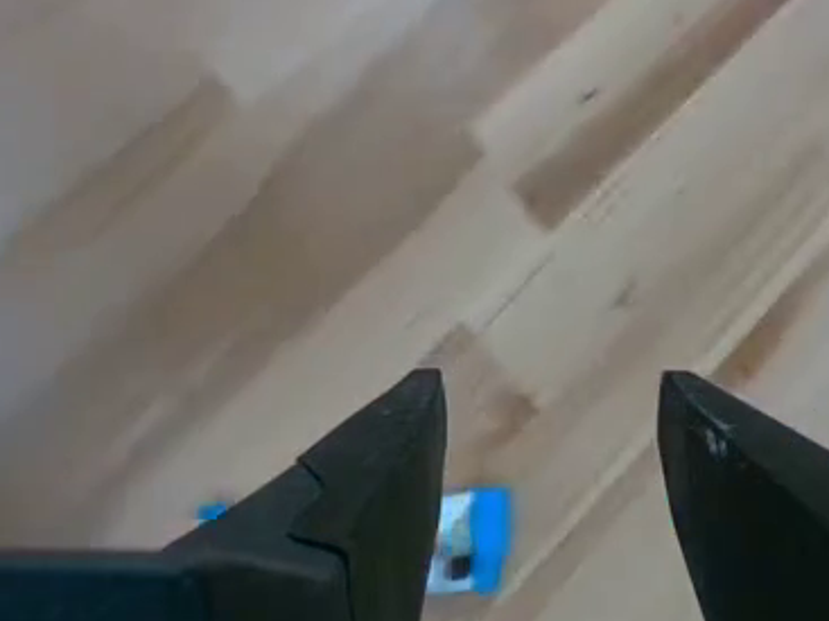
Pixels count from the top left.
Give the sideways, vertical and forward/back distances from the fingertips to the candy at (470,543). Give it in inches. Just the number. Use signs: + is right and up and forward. [-1, -4, +4]
